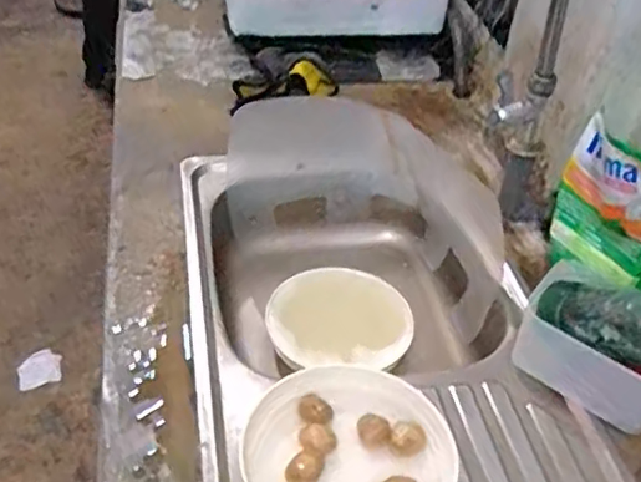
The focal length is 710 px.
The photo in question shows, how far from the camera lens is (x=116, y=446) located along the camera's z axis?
25.91 inches

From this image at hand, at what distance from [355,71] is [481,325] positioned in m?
0.495

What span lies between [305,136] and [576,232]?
1.138 ft

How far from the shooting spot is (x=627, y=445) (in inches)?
26.77

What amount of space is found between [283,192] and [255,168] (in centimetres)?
6.1

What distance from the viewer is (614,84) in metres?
0.764

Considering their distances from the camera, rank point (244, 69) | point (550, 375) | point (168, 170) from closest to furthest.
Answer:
point (550, 375), point (168, 170), point (244, 69)

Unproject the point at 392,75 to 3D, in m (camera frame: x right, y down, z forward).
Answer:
(0.116, -0.267, 1.162)

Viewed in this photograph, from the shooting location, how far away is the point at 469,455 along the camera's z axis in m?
0.685

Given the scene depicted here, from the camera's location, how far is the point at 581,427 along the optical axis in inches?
27.62

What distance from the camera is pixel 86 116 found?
2452 mm

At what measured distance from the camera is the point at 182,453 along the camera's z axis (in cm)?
65.2

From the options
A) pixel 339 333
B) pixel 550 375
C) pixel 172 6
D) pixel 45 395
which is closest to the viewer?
pixel 550 375

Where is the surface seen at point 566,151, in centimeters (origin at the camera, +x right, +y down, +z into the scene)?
(28.2, -10.2, 82.3)

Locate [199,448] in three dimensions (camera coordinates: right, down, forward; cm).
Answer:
(-11.2, 19.3, 65.3)

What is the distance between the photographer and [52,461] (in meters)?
1.466

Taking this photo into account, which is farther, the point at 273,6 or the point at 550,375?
the point at 273,6

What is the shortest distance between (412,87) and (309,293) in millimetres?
428

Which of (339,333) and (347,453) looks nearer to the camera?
(347,453)

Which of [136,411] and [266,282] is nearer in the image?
[136,411]

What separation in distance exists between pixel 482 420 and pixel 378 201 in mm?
390

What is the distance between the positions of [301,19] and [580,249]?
25.48 inches

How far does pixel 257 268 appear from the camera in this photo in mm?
1039
